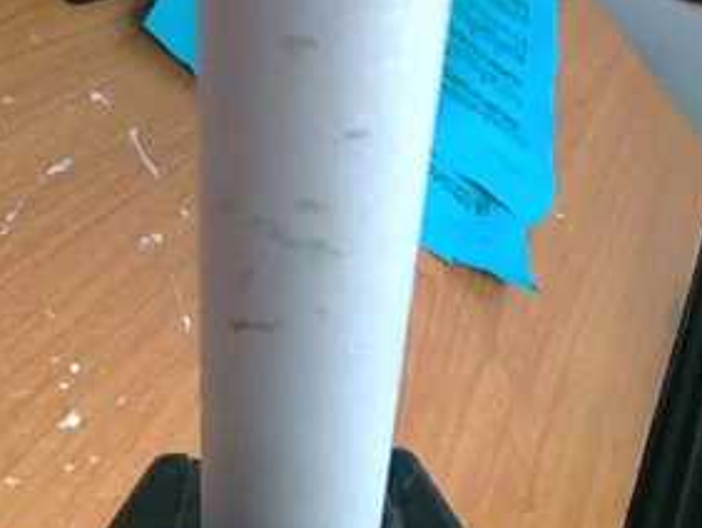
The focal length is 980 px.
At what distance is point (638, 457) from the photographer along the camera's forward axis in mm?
464

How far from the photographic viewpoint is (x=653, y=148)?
2.051 feet

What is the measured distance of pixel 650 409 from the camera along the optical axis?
0.489 meters

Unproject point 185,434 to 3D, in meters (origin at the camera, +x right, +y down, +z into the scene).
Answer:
(-0.050, 0.051, 0.296)

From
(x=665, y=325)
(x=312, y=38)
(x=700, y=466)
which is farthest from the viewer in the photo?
(x=665, y=325)

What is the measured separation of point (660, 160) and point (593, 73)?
0.069 metres

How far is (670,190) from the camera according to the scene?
0.614 m

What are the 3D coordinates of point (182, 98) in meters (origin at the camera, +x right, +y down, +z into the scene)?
(-0.062, -0.061, 0.351)

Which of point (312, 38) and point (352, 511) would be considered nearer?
point (312, 38)

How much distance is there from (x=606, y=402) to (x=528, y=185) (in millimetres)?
106

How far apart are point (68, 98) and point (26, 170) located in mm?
35

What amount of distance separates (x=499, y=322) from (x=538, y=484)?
68 millimetres

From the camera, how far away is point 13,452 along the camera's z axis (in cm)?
25.5

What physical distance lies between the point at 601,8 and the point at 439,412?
0.394m

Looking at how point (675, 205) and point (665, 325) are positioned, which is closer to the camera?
point (665, 325)

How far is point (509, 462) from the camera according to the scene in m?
0.397

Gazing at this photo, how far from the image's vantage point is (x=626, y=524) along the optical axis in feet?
1.441

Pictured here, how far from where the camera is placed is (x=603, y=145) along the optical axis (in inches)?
22.76

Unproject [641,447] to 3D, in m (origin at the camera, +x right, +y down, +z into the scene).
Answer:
(0.131, 0.082, 0.467)

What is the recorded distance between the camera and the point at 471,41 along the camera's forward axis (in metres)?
0.514

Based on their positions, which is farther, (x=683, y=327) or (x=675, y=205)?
(x=675, y=205)

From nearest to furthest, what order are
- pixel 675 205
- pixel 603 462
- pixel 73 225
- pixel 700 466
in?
pixel 73 225 → pixel 603 462 → pixel 700 466 → pixel 675 205
